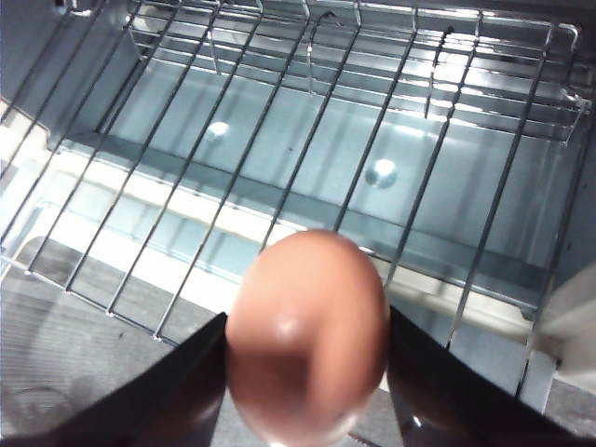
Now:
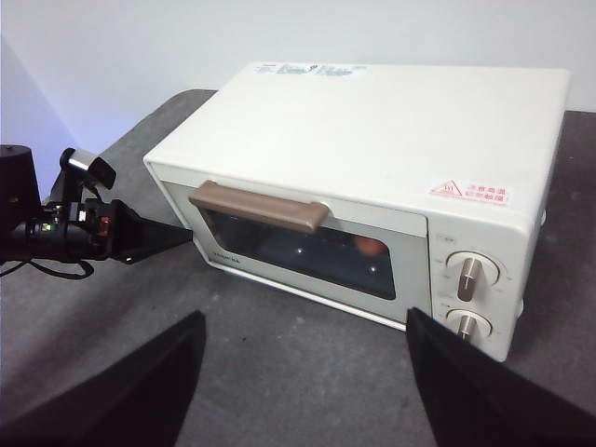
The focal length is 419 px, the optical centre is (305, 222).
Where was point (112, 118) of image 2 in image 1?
out of view
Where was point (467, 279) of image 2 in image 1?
out of view
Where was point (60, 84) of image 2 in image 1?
out of view
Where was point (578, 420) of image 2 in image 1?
on the gripper
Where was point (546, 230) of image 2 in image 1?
out of view
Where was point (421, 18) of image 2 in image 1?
out of view
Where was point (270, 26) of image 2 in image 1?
out of view
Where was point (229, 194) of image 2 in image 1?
out of view
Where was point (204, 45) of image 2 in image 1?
out of view
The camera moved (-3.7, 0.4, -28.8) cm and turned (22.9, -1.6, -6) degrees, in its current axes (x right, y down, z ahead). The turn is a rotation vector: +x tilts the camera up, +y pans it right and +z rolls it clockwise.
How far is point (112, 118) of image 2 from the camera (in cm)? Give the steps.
Match in image 1: out of view, so can't triangulate
Depth ≈ 114.0 cm
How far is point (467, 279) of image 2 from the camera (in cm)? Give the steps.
Match in image 1: out of view, so can't triangulate
Depth ≈ 29.3 cm
